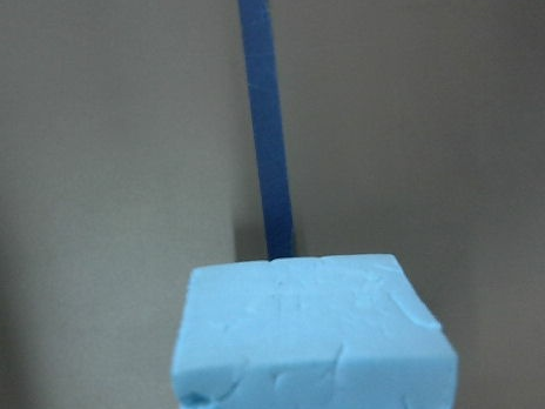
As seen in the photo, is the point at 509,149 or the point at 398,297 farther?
the point at 509,149

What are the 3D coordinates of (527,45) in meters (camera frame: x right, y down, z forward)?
(0.083, -0.052, 0.180)

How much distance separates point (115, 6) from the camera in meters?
0.181

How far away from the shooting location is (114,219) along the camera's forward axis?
0.194 metres

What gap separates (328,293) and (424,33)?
95 millimetres

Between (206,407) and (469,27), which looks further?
(469,27)

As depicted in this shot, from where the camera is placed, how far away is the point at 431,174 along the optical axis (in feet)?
0.616

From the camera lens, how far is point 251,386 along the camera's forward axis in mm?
108

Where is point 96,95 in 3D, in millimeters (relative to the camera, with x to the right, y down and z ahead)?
(-60, -37, 187)

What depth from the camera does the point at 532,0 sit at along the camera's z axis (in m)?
0.177

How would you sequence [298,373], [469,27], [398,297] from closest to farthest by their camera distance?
1. [298,373]
2. [398,297]
3. [469,27]

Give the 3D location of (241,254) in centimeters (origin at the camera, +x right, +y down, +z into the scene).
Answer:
(-1.1, 1.8, 19.5)

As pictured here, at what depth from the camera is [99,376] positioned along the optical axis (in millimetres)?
205

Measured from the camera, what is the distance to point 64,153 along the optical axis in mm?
190

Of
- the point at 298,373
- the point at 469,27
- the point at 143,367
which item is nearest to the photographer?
the point at 298,373

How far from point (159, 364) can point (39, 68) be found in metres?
0.114

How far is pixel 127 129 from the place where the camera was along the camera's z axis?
0.618ft

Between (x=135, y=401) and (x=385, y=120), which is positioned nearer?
(x=385, y=120)

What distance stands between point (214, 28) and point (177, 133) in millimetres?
36

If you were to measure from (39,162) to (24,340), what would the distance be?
0.223ft

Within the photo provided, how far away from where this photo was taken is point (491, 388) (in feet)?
0.658

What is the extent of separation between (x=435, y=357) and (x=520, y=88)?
0.112 meters

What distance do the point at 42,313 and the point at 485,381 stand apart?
0.166 meters
